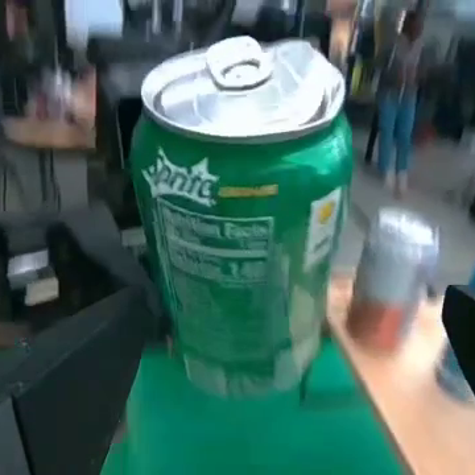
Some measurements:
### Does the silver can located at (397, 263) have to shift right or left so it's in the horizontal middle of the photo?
left

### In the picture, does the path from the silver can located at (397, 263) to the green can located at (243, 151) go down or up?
up

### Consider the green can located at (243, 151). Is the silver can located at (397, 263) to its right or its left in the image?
right

